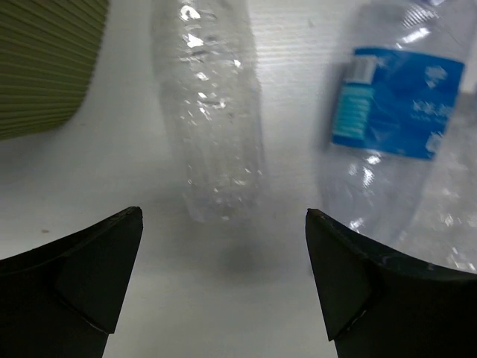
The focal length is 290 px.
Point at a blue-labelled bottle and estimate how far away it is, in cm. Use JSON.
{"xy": [395, 104], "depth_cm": 18.2}
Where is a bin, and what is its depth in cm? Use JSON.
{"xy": [41, 60], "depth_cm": 15.2}
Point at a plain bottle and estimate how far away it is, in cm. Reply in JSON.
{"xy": [212, 112], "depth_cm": 22.9}
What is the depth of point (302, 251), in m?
0.258
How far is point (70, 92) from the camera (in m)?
0.199
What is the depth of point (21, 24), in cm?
13.0
